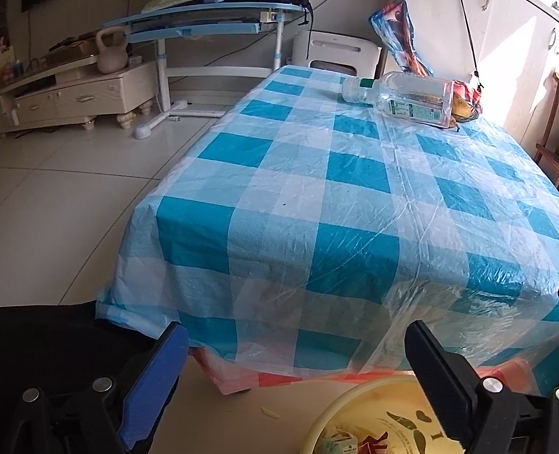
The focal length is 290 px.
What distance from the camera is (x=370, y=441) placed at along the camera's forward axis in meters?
0.375

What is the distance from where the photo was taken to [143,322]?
0.786ft

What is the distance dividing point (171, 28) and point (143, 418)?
46.83 inches

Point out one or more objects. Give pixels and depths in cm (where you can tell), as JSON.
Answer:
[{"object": "clear plastic bottle", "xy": [409, 98]}, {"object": "white cabinet", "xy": [72, 96], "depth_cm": 116.7}, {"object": "blue desk", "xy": [212, 21], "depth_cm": 87.3}]

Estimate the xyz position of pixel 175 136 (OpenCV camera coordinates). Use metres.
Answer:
(-0.476, -0.418, 1.223)

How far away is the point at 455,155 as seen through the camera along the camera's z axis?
1.004ft

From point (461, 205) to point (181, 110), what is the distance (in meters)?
1.492

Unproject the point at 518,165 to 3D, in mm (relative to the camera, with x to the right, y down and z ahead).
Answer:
(364, -103, 324)

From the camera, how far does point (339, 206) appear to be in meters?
0.201

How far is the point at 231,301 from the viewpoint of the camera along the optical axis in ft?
0.718

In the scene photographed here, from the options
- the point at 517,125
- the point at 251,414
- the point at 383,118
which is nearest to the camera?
the point at 383,118

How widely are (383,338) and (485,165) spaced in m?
0.266

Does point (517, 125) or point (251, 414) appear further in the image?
point (517, 125)

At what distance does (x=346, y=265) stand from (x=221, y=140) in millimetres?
171

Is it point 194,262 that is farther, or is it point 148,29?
point 148,29

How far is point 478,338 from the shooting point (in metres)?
0.196

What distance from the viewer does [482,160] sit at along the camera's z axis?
310 millimetres

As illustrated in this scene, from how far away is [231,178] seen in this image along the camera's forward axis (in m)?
0.218
